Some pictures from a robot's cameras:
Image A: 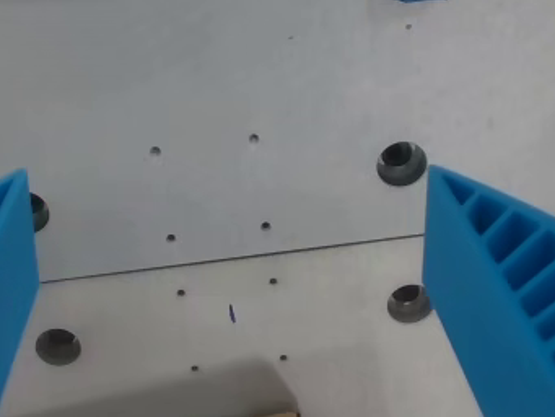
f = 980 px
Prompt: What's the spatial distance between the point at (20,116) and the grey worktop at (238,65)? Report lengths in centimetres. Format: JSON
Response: {"value_cm": 8.0}

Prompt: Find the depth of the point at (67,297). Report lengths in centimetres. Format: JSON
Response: {"value_cm": 38.2}

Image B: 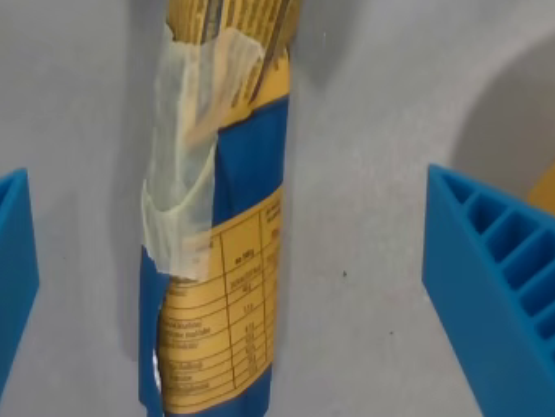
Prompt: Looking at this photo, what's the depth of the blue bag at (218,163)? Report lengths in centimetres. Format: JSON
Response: {"value_cm": 21.8}

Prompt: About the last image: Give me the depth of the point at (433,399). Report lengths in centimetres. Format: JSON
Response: {"value_cm": 28.3}

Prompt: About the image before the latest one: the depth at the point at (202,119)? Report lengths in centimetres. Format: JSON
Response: {"value_cm": 35.1}

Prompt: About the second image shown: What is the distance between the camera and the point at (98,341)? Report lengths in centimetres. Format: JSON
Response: {"value_cm": 27.0}

